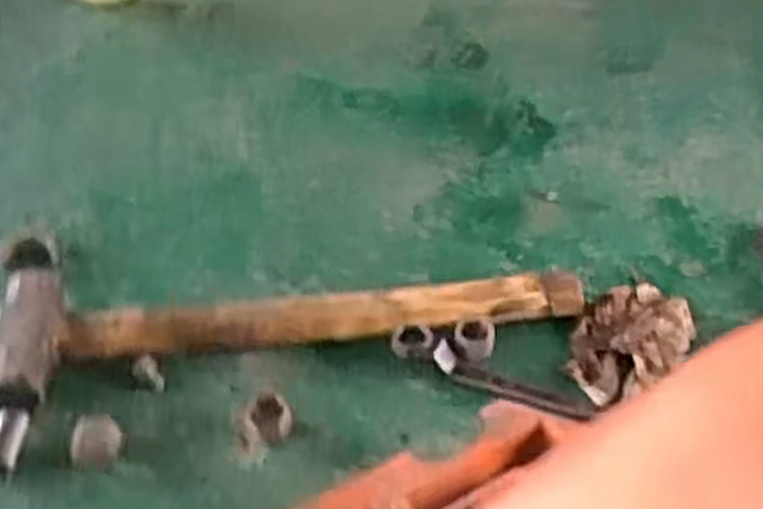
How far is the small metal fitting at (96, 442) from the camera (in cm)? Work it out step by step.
Edge pixels: (99, 414), (99, 469)
Physical size ≈ 3.3 cm
Size in pixels = 469 − 414 = 55 px
Focal length ≈ 990 px
Depth = focal length × physical size / size in pixels = 990 × 3.3 / 55 = 59.4 cm
